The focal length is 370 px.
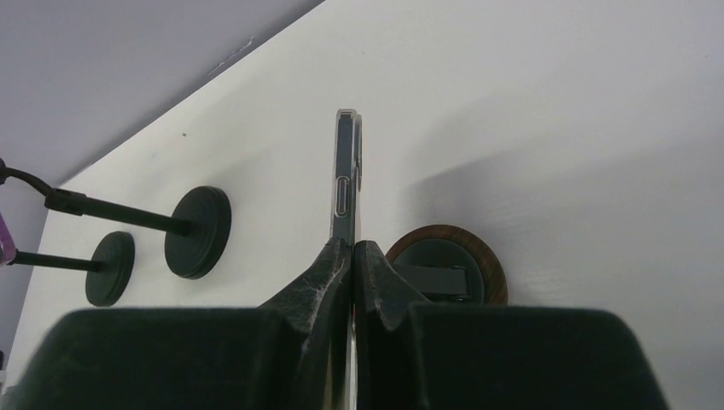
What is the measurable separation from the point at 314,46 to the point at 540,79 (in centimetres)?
25.5

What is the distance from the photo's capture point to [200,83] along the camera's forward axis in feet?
1.852

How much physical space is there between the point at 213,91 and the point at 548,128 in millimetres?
446

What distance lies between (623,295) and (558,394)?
214 mm

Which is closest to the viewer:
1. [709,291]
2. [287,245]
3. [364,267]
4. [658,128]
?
[364,267]

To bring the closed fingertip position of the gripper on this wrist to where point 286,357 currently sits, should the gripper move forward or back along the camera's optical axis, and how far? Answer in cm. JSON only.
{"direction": "back", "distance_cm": 10.6}

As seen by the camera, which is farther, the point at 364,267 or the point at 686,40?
the point at 686,40

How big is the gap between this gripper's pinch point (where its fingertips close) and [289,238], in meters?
0.216

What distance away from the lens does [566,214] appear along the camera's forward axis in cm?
22.5

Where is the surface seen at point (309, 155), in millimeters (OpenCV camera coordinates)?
(-50, -48, 371)

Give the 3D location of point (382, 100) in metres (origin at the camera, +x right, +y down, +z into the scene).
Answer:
(0.022, -0.094, 0.335)

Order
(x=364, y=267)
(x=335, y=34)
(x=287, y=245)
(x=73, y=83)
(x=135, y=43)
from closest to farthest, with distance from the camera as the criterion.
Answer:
(x=364, y=267)
(x=287, y=245)
(x=335, y=34)
(x=135, y=43)
(x=73, y=83)

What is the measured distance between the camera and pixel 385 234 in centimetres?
29.4

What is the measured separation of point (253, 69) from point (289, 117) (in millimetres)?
123

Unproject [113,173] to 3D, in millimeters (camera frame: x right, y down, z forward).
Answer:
(-438, -53, 652)

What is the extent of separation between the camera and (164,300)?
0.452m

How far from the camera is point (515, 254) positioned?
23.5 cm

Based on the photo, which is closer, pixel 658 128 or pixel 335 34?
pixel 658 128

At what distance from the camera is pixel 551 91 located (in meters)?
0.250

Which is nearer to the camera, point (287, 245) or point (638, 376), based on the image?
point (638, 376)

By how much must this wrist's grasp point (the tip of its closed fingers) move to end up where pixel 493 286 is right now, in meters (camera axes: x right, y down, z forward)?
(0.086, 0.034, 0.080)

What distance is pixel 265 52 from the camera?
0.472 metres

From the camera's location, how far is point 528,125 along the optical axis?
0.830 feet

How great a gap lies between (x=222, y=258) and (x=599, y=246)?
0.352 metres

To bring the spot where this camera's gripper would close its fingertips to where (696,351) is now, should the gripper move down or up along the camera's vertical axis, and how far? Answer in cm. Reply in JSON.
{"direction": "down", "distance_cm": 5.3}

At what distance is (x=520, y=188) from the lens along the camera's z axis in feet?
0.802

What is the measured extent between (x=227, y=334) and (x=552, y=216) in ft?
0.777
